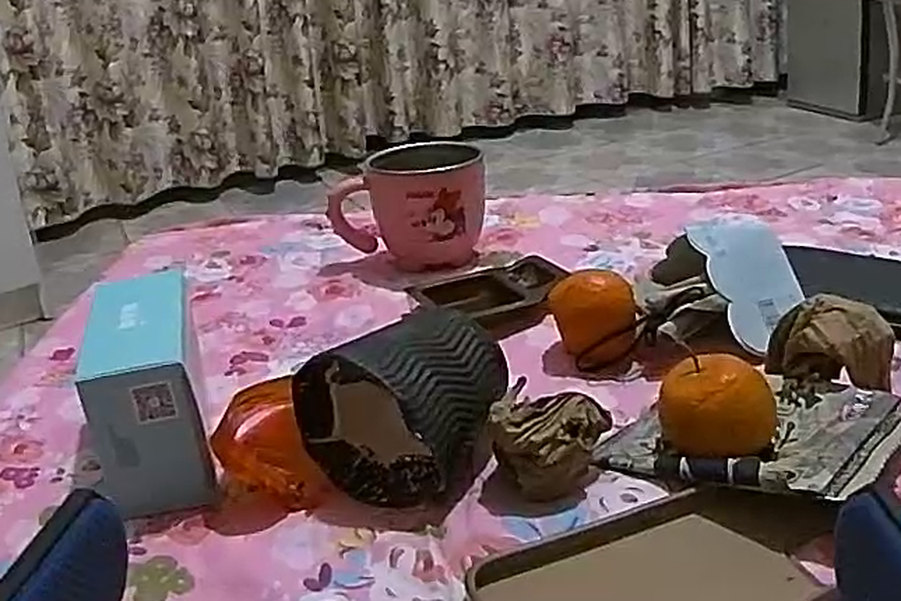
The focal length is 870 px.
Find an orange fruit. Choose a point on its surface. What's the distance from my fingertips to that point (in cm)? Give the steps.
Where the fingertips would meet: pixel (473, 481), depth ≈ 13.1 cm
Orange fruit: pixel (720, 410), depth ≈ 32.5 cm
Ahead = object depth - fingertip depth = 32.5 - 13.1 = 19.4 cm
Right of the fingertips ≈ 9.6 cm
Down from the fingertips ≈ 2.6 cm
Total distance = √(ahead² + right² + down²) = √(19.4² + 9.6² + 2.6²) = 21.8 cm
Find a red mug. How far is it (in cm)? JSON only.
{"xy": [423, 189], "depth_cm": 54.4}
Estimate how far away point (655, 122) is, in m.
2.955
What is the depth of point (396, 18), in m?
2.568
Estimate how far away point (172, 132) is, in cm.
234.1
